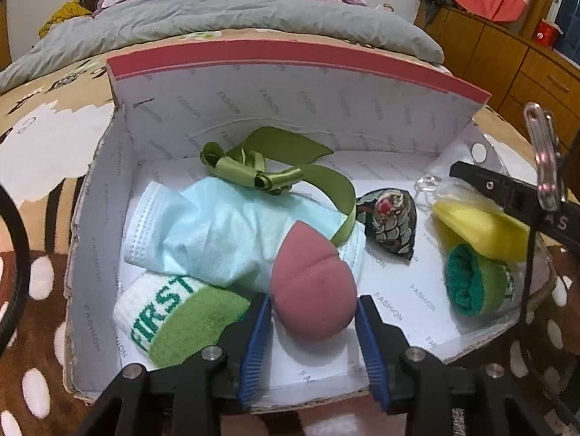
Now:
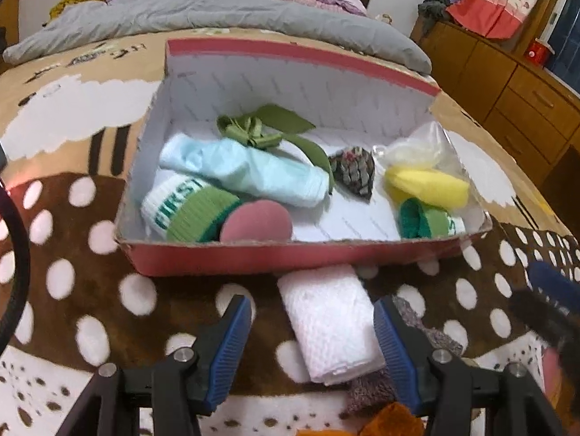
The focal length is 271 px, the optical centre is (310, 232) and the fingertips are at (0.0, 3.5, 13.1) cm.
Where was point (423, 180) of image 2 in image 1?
[477, 225]
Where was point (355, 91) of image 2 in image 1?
[379, 101]
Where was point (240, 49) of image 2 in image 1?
[212, 56]
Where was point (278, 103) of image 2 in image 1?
[277, 125]
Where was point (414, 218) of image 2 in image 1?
[465, 270]
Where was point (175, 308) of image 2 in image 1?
out of view
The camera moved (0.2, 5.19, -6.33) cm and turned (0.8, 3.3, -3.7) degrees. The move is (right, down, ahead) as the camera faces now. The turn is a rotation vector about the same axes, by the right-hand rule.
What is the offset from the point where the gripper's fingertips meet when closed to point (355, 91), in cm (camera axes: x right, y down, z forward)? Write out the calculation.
Match in image 1: (379, 101)
Lens distortion: too large to triangulate
Estimated depth ~ 24.2 cm
Right of the camera ~ 4.5 cm
Down from the camera ~ -14.0 cm
From the fingertips = (right, down, depth) - fingertips = (4.5, -14.0, 24.2) - (0.0, 3.5, 13.1) = (4.5, -17.5, 11.1) cm
Would the fingertips close on that exact spot? no
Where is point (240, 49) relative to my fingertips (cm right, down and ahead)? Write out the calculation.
Match in image 1: (212, 56)
Lens distortion: significant, but it mostly cancels in the depth
Corrected for the turn = (212, 56) rotated by (-0.8, -3.3, 3.7) degrees = (207, 51)
Shift in x = 207 - 240 = -33 px
Pixels from centre = 207 - 310 = -103 px
Depth = (focal length * move right - pixels from centre * move ahead) / shift = (271 * 0.2 - (-103) * (-6.33)) / (-33) = (54.2 - 651.99) / (-33) = -597.79 / (-33) = 18.1 cm
Right of the camera ~ -5.8 cm
Down from the camera ~ -15.1 cm
From the fingertips = (right, down, depth) - fingertips = (-5.8, -15.1, 18.1) - (0.0, 3.5, 13.1) = (-5.8, -18.6, 5.0) cm
Would the fingertips close on that exact spot? no
